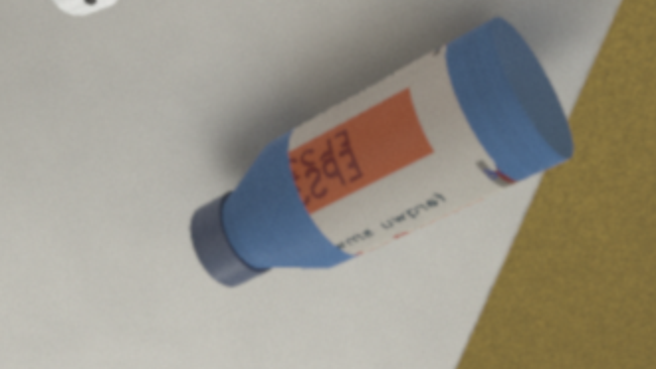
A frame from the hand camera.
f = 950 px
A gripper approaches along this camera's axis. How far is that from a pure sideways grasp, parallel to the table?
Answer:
Approx. 41°.
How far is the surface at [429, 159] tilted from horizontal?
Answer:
Approx. 30°.
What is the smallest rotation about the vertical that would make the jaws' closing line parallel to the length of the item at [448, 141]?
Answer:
Approx. 39°.
